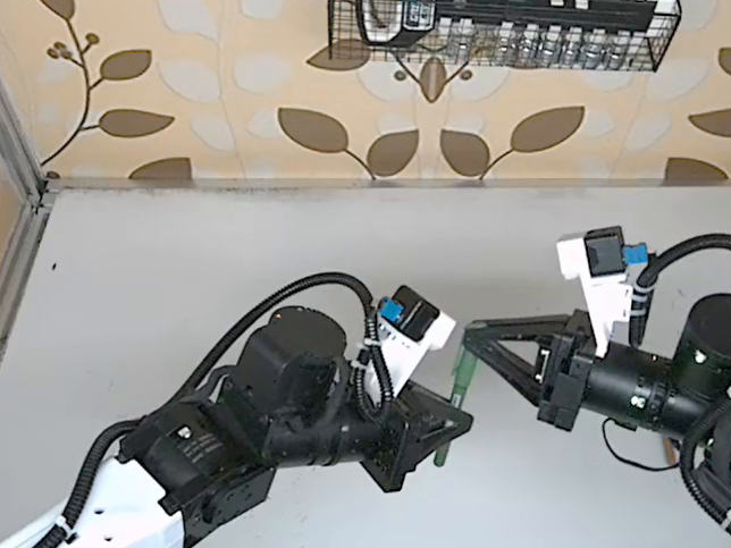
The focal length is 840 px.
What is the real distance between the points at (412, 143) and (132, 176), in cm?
42.6
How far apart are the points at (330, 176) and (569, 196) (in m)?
0.351
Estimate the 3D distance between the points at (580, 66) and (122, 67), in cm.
59.5
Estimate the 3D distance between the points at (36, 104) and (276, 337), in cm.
78.4
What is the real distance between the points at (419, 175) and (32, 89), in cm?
55.8
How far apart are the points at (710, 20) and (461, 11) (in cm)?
38.5
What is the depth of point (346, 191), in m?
1.225
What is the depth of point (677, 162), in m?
1.226
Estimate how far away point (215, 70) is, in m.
1.109
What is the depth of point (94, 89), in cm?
113.5
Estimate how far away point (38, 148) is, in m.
1.225
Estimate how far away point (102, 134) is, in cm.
119.3
